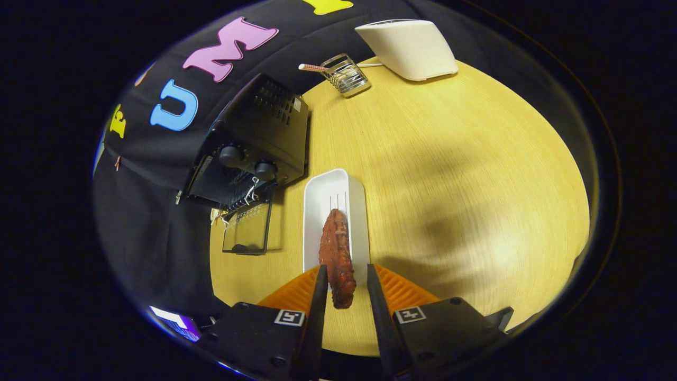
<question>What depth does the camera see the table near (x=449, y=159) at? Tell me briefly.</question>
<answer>The range from the camera to the table near (x=449, y=159) is 18.0cm.</answer>
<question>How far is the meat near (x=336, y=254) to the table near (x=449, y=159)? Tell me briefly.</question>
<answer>As the crow flies, the meat near (x=336, y=254) to the table near (x=449, y=159) is 18.3cm.</answer>
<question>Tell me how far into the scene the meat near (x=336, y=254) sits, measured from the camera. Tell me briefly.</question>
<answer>Measured from the camera, the meat near (x=336, y=254) is 16.2cm away.</answer>
